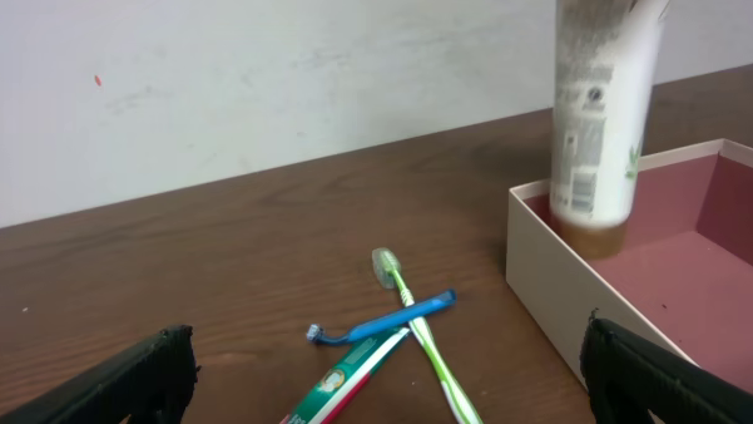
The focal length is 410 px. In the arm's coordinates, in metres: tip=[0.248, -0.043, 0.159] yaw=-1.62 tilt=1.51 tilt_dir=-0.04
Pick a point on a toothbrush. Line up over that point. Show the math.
Toothbrush: at (440, 302)
Going straight down, the gripper lands: below the picture
Gap right in the picture ≈ 0.030 m
Gap up in the picture ≈ 0.168 m
Picture right, in the arm's axes = (cos(yaw), sin(yaw)) = (cos(-1.62), sin(-1.62)) = (-0.049, -0.999)
Picture up, in the arm's axes = (-sin(yaw), cos(yaw)) = (0.999, -0.049)
Move = gap right × picture right + gap up × picture up = 0.030 × (-0.049, -0.999) + 0.168 × (0.999, -0.049) = (0.166, -0.038) m
Goal = tip + move = (0.248, -0.043) + (0.166, -0.038) = (0.414, -0.081) m
Length of the move = √(0.166² + (-0.038)²) = 0.170 m
Lined up already (within 0.02 m)? 0.170 ≥ 0.02, so no
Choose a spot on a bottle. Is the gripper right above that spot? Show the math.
Bottle: at (612, 4)
Going straight down, the gripper lands: below the picture
Gap right in the picture ≈ 0.120 m
Gap up in the picture ≈ 0.156 m
Picture right, in the arm's axes = (cos(yaw), sin(yaw)) = (cos(-1.62), sin(-1.62)) = (-0.049, -0.999)
Picture up, in the arm's axes = (-sin(yaw), cos(yaw)) = (0.999, -0.049)
Move = gap right × picture right + gap up × picture up = 0.120 × (-0.049, -0.999) + 0.156 × (0.999, -0.049) = (0.150, -0.128) m
Goal = tip + move = (0.248, -0.043) + (0.150, -0.128) = (0.398, -0.171) m
Length of the move = √(0.150² + (-0.128)²) = 0.197 m
Lined up (within 0.02 m)? 0.197 ≥ 0.02, so no
